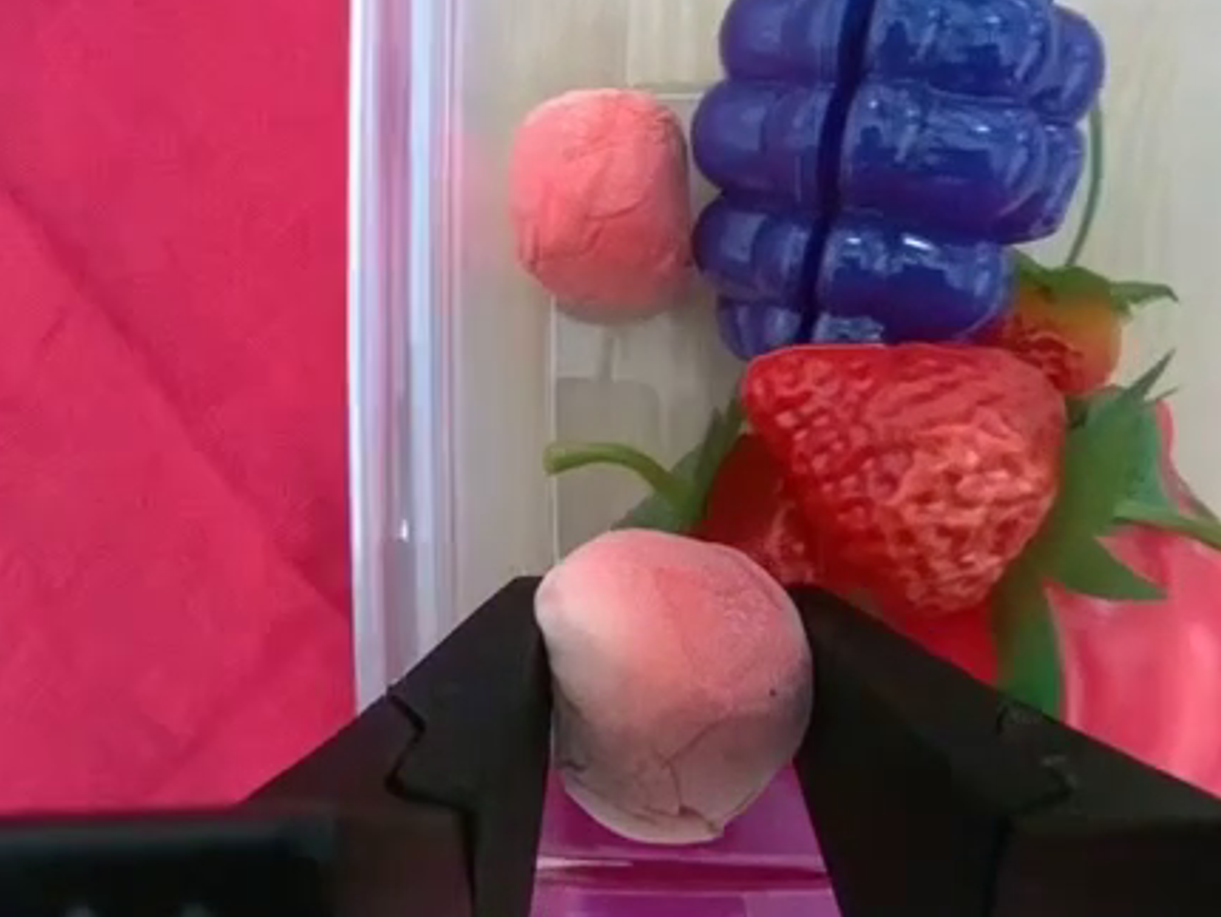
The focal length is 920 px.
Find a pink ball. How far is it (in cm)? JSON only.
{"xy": [597, 146], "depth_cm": 11.9}
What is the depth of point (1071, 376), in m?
0.116
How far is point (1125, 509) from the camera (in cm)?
10.1
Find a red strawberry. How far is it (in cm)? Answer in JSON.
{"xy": [912, 432], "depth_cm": 9.5}
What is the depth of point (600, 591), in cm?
8.7
